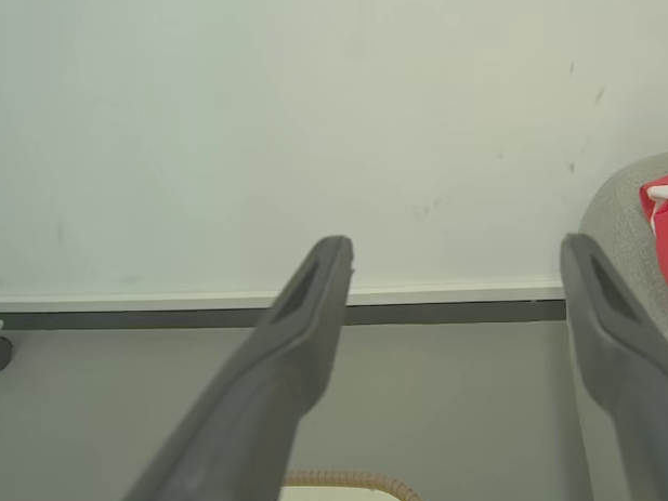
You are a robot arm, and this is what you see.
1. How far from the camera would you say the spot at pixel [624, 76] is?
54.0 cm
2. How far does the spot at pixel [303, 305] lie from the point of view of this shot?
9.7 cm
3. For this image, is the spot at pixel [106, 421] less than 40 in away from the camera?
Yep
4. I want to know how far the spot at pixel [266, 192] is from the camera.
76.8 cm
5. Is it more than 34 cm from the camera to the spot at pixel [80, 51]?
Yep
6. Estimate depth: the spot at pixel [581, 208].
63.8 cm
